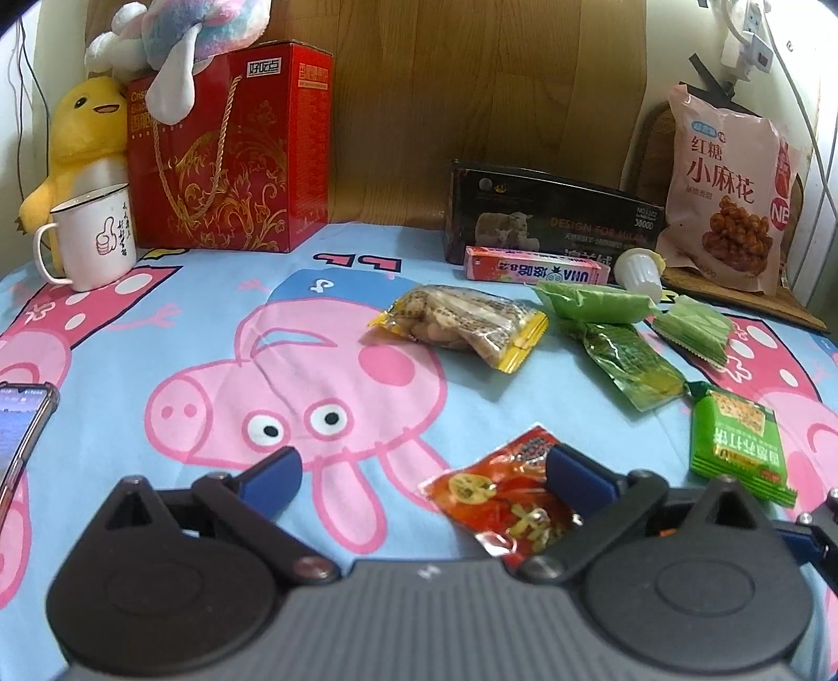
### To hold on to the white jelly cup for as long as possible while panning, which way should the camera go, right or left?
right

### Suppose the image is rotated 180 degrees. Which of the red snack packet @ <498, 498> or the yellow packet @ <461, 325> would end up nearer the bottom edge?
the yellow packet

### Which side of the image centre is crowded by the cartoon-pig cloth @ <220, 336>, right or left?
left

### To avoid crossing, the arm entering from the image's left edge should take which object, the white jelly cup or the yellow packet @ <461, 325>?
the yellow packet

